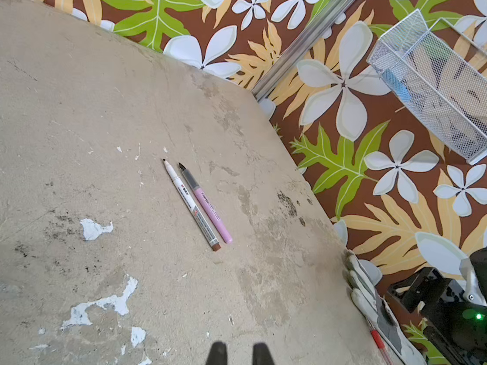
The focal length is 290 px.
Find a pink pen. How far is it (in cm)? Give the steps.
Pixel: (186, 173)
Edges: (180, 163), (230, 243)
Span in the image = √((230 - 180)² + (243 - 163)²) = 94 px
True span ≈ 12.2 cm
Depth = focal length · true span / span in the image = 290 · 12.2 / 94 = 37.6 cm
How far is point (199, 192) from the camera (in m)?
0.394
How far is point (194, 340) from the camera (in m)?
0.281
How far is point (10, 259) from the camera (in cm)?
21.3
